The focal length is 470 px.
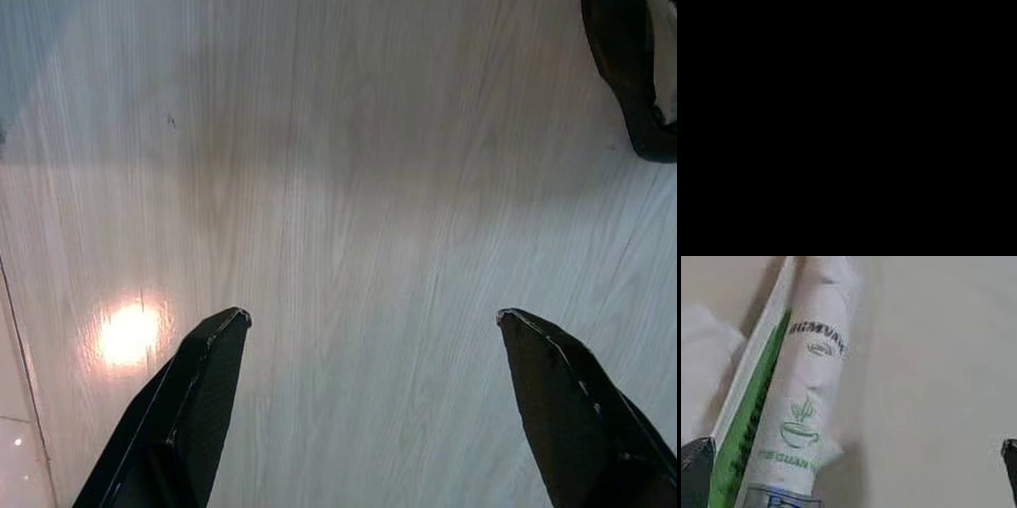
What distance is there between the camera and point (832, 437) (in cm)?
15.1

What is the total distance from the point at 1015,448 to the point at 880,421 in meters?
0.057

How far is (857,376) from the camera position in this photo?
16.1 centimetres

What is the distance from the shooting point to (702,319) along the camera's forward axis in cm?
13.8

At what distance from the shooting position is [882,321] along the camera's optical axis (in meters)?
0.174

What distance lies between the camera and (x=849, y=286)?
0.155 metres

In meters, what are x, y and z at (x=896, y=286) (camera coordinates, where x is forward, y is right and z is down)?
(0.183, 0.018, -0.037)

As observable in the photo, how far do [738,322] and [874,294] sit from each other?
5.6 centimetres

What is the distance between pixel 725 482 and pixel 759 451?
0.012 meters

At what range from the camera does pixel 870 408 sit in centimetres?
15.8

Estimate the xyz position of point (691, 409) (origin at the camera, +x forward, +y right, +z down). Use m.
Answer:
(0.129, -0.044, 0.008)

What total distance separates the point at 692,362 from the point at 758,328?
22 millimetres

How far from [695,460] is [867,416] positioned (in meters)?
0.074

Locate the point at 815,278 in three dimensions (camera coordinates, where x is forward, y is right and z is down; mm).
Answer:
(149, -11, -33)

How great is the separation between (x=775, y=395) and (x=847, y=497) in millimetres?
41

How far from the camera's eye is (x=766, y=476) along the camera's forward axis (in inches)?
4.74

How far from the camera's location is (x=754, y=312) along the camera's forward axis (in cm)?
15.0

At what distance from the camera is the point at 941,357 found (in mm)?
180
